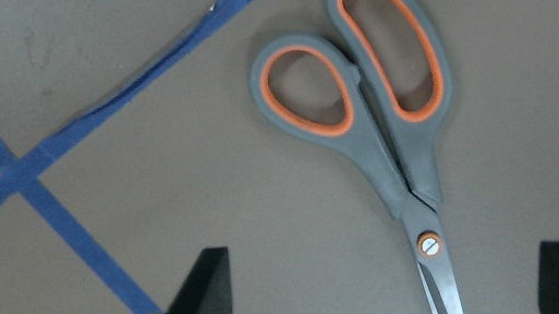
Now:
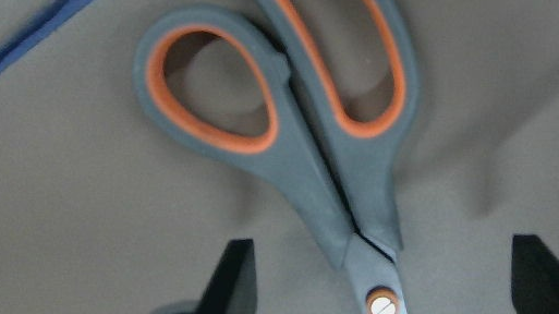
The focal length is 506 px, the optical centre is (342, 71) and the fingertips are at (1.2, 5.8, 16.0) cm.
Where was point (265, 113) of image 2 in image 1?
[342, 107]
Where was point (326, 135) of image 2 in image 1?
[387, 121]
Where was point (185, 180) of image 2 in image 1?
[284, 157]
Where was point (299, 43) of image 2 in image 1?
[367, 57]
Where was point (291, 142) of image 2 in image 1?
[363, 127]
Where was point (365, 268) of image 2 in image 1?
[416, 217]
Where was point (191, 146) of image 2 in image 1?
[291, 132]
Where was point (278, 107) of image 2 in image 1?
[353, 102]
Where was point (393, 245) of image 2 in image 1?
[436, 199]
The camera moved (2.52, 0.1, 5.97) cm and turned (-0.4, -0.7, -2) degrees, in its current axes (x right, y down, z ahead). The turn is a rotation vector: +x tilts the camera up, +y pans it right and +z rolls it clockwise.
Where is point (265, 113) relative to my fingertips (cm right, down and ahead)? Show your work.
In image 1: (342, 107)
Lens distortion: small
Without the rotation = (342, 107) rotated by (0.4, 0.7, 2) degrees = (347, 104)
Disparity in x = 347 − 265 = 82 px
Pixels from centre = 347 − 342 = 5 px
Depth = (focal length × move right − pixels from centre × move ahead) / disparity = (506 × 2.52 − 5 × 5.97) / 82 = (1275.12 − 29.85) / 82 = 1245.27 / 82 = 15.2 cm
Right of the camera = (x − centre x) × depth / focal length = (265 − 342) × 15.2 / 506 = -2.3 cm
Down from the camera = (y − centre y) × depth / focal length = (113 − 71) × 15.2 / 506 = 1.3 cm
Offset = (right, down, depth) − fingertips = (-2.3, 1.3, 15.2) − (1.2, 5.8, 16.0) = (-3.5, -4.5, -0.8) cm
Between the fingers? no
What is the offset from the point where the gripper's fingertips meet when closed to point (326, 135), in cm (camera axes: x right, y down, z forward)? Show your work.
In image 1: (387, 121)
Lens distortion: small
Without the rotation = (387, 121) rotated by (0.4, 0.7, 2) degrees = (391, 119)
Disparity in x = 391 − 326 = 65 px
Pixels from centre = 391 − 342 = 49 px
Depth = (focal length × move right − pixels from centre × move ahead) / disparity = (506 × 2.52 − 49 × 5.97) / 65 = (1275.12 − 292.53) / 65 = 982.59 / 65 = 15.1 cm
Right of the camera = (x − centre x) × depth / focal length = (326 − 342) × 15.1 / 506 = -0.5 cm
Down from the camera = (y − centre y) × depth / focal length = (135 − 71) × 15.1 / 506 = 1.9 cm
Offset = (right, down, depth) − fingertips = (-0.5, 1.9, 15.1) − (1.2, 5.8, 16.0) = (-1.7, -3.9, -0.9) cm
Between the fingers? no
